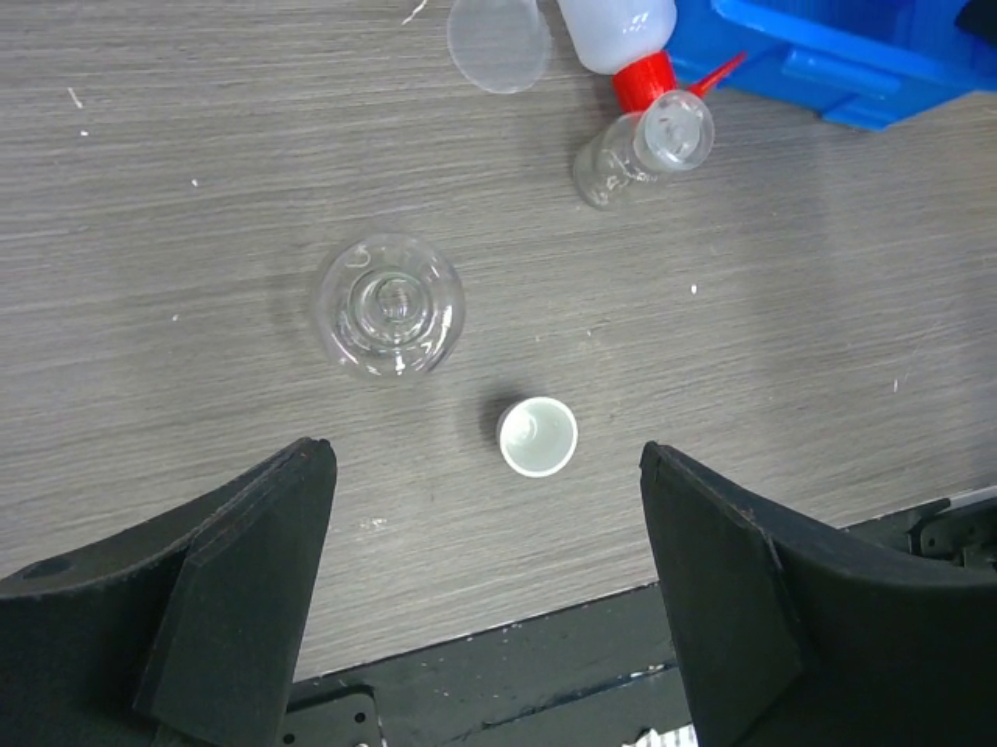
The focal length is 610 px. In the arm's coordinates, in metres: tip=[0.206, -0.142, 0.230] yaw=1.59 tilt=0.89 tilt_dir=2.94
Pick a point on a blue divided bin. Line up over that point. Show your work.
Blue divided bin: pixel (870, 63)
Going straight down, the gripper lands at: (393, 400)
Offset right in the image ≈ 0.255 m
Offset up in the image ≈ 0.190 m
Image right, in the arm's axes = (cos(yaw), sin(yaw)) = (cos(1.59), sin(1.59)) = (-0.019, 1.000)
Image up, in the arm's axes = (-sin(yaw), cos(yaw)) = (-1.000, -0.019)
Move = offset right × image right + offset up × image up = 0.255 × (-0.019, 1.000) + 0.190 × (-1.000, -0.019) = (-0.195, 0.251) m
Target = tip + move = (0.206, -0.142) + (-0.195, 0.251) = (0.011, 0.109) m
Distance to move = √((-0.195)² + 0.251²) = 0.318 m
Lined up already (within 0.02 m)? 0.318 ≥ 0.02, so no
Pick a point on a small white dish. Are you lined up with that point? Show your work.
Small white dish: pixel (538, 428)
Going straight down, the gripper lands at: (393, 400)
Offset right in the image ≈ 0.080 m
Offset up in the image ≈ -0.016 m
Image right, in the arm's axes = (cos(yaw), sin(yaw)) = (cos(1.59), sin(1.59)) = (-0.019, 1.000)
Image up, in the arm's axes = (-sin(yaw), cos(yaw)) = (-1.000, -0.019)
Move = offset right × image right + offset up × image up = 0.080 × (-0.019, 1.000) + (-0.016) × (-1.000, -0.019) = (0.014, 0.080) m
Target = tip + move = (0.206, -0.142) + (0.014, 0.080) = (0.220, -0.062) m
Distance to move = √(0.014² + 0.080²) = 0.081 m
Lined up (within 0.02 m)? 0.081 ≥ 0.02, so no
